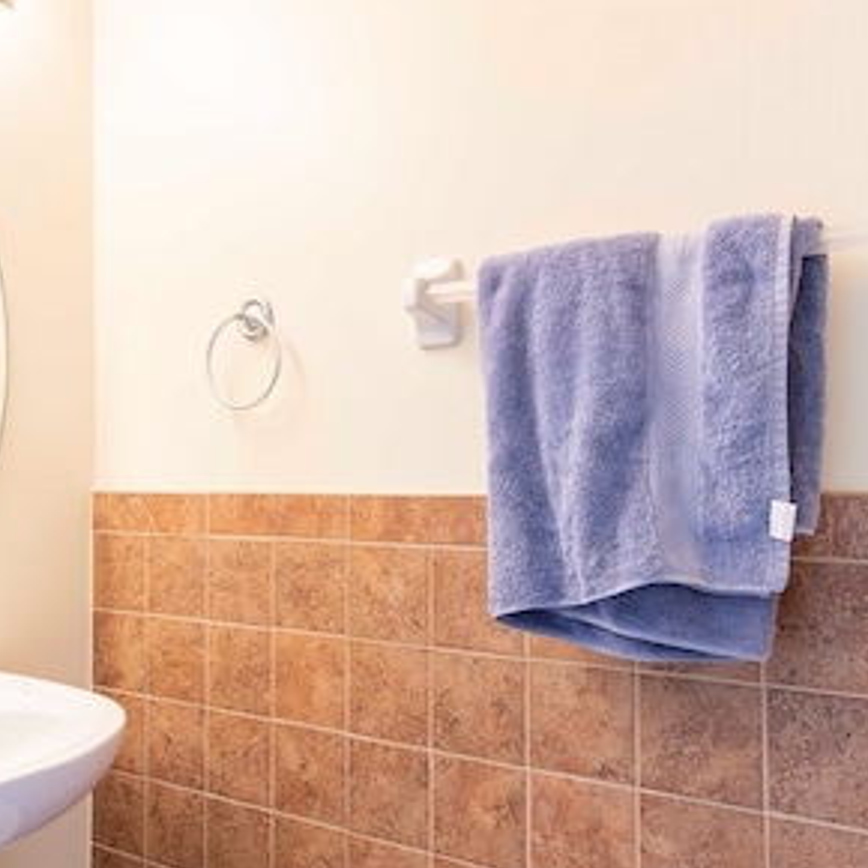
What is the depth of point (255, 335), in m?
1.353
